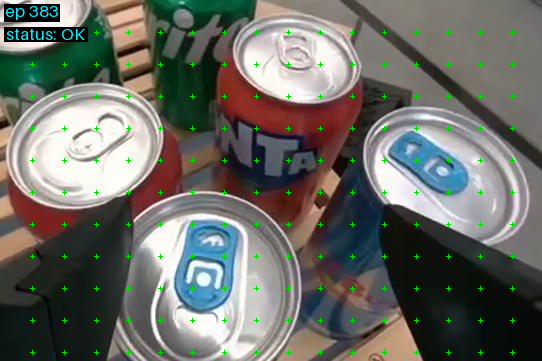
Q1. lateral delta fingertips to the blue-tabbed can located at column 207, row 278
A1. 14 mm to the left

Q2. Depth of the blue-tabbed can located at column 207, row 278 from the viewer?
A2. roughly 110 mm

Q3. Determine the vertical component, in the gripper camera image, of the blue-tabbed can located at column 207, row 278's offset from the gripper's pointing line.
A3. 14 mm down

